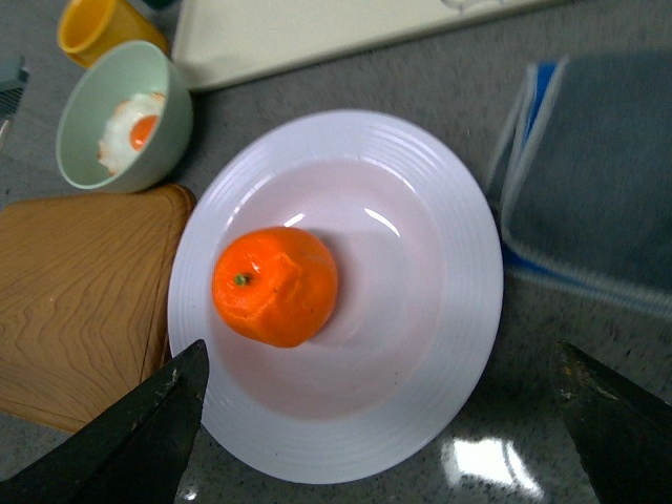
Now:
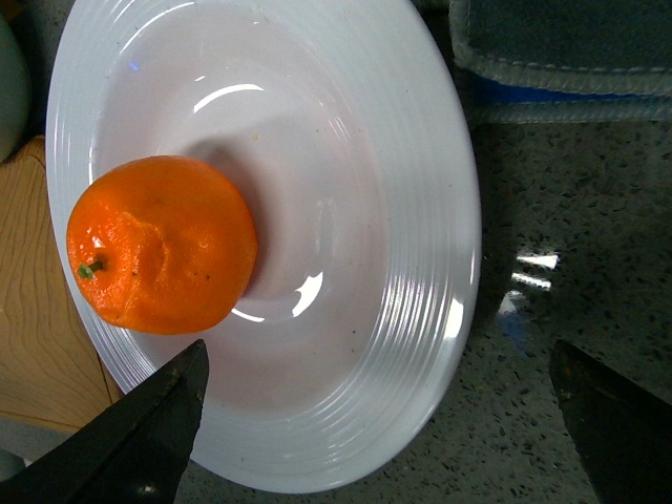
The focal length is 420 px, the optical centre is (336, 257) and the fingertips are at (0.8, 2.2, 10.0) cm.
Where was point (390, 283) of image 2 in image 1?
[432, 348]
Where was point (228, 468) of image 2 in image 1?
[260, 459]
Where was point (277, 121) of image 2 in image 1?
[375, 234]
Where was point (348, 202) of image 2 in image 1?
[409, 296]
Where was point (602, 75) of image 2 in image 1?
[568, 267]
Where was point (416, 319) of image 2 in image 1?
[443, 374]
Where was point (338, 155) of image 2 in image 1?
[414, 267]
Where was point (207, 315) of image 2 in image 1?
[295, 337]
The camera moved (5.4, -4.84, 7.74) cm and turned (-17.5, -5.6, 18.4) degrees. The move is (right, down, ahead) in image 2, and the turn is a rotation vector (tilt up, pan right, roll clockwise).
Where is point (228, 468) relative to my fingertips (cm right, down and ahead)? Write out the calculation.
Same point in image 1: (260, 459)
Lens distortion: small
With the camera's turn undone = (260, 459) rotated by (17.5, 5.6, -18.4) degrees = (348, 324)
Disparity in y = 324 - 468 = -144 px
Pixels from centre = 324 - 257 = 67 px
Depth = (focal length · move down - pixels from centre · move ahead) / disparity = (420 · (-4.84) - 67 · 7.74) / (-144) = (-2032.8 - 518.58) / (-144) = -2551.38 / (-144) = 17.7 cm
Right of the camera = (x - centre x) · depth / focal length = (228 - 336) · 17.7 / 420 = -4.6 cm
Down from the camera = (y - centre y) · depth / focal length = (468 - 257) · 17.7 / 420 = 8.9 cm
From the fingertips = (right, down, depth) - fingertips = (-4.6, 8.9, 17.7) - (0.8, 2.2, 10.0) = (-5.4, 6.7, 7.7) cm
Would closing now pinch that exact spot? no
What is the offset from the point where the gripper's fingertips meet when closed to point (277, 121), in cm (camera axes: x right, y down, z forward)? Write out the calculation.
Same point in image 1: (375, 234)
Lens distortion: small
With the camera's turn undone = (375, 234) rotated by (17.5, 5.6, -18.4) degrees = (389, 80)
Disparity in x = 389 - 277 = 112 px
Pixels from centre = 389 - 336 = 53 px
Depth = (focal length · move right - pixels from centre · move ahead) / disparity = (420 · 5.4 - 53 · 7.74) / 112 = (2268 - 410.22) / 112 = 1857.78 / 112 = 16.6 cm
Right of the camera = (x - centre x) · depth / focal length = (277 - 336) · 16.6 / 420 = -2.3 cm
Down from the camera = (y - centre y) · depth / focal length = (121 - 257) · 16.6 / 420 = -5.4 cm
From the fingertips = (right, down, depth) - fingertips = (-2.3, -5.4, 16.6) - (0.8, 2.2, 10.0) = (-3.1, -7.6, 6.6) cm
Would closing now pinch that exact spot? no
